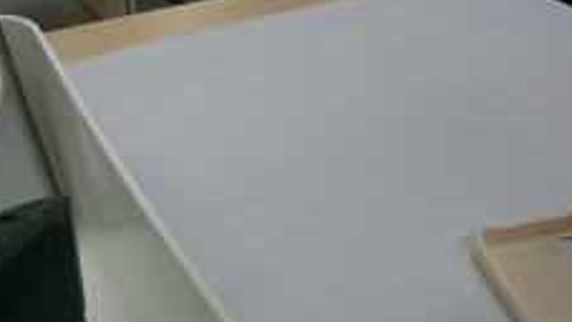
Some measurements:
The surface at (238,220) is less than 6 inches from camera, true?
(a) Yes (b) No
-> b
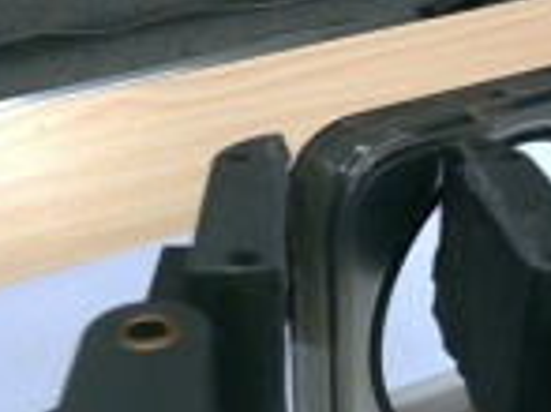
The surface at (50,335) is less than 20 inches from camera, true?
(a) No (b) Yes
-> b
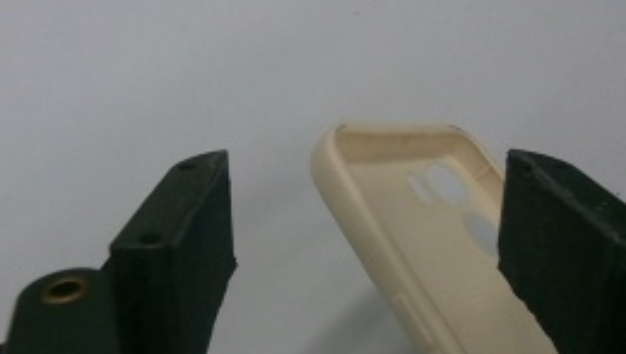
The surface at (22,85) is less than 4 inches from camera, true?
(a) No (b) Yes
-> a
